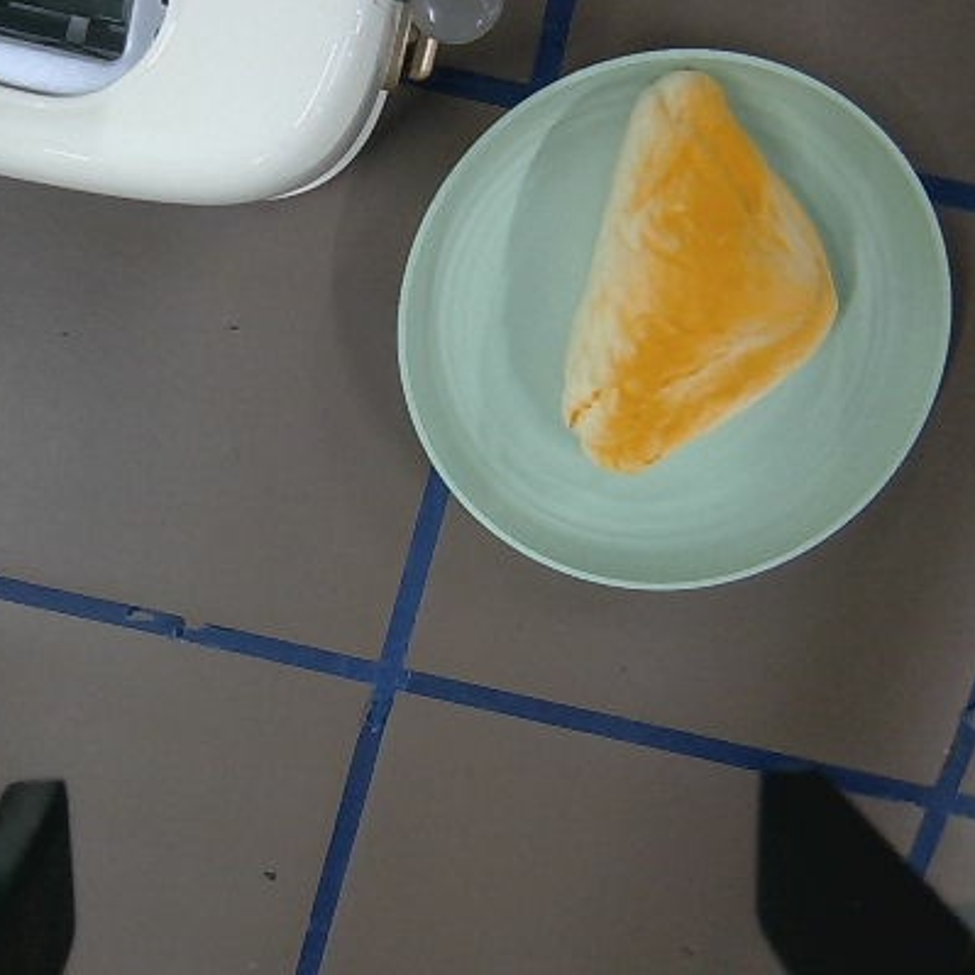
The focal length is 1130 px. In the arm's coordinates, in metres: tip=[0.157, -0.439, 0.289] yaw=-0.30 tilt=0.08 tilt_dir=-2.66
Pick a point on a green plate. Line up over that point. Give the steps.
Green plate: pixel (788, 472)
Spot straight below the gripper: (394, 428)
Gap right in the picture ≈ 0.151 m
Gap up in the picture ≈ -0.016 m
Picture right, in the arm's axes = (cos(yaw), sin(yaw)) = (cos(-0.30), sin(-0.30)) = (0.955, -0.296)
Picture up, in the arm's axes = (-sin(yaw), cos(yaw)) = (0.296, 0.955)
Move = gap right · picture right + gap up · picture up = 0.151 · (0.955, -0.296) + (-0.016) · (0.296, 0.955) = (0.139, -0.060) m
Goal = tip + move = (0.157, -0.439) + (0.139, -0.060) = (0.296, -0.499) m
Distance to move = √(0.139² + (-0.060)²) = 0.151 m
Lined up before the move (within 0.02 m)? 0.151 ≥ 0.02, so no
